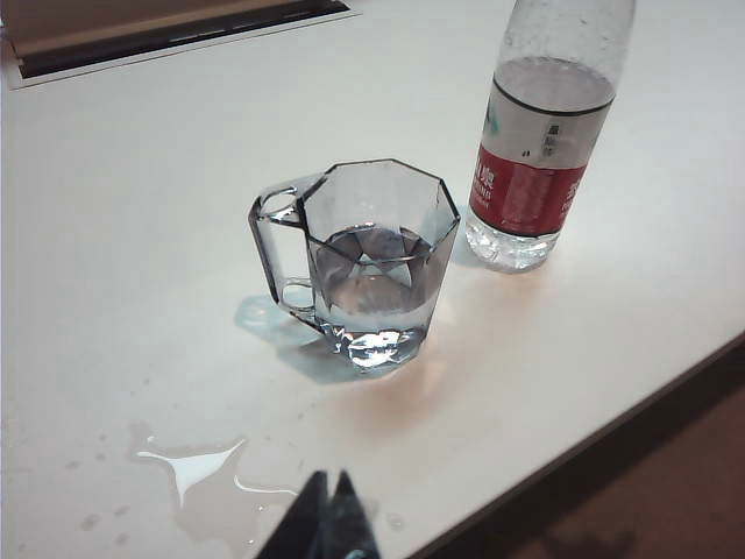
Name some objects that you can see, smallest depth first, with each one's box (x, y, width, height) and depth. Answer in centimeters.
- clear plastic water bottle: [466, 0, 170, 273]; 28.9 cm
- clear glass mug: [249, 160, 211, 212]; 31.0 cm

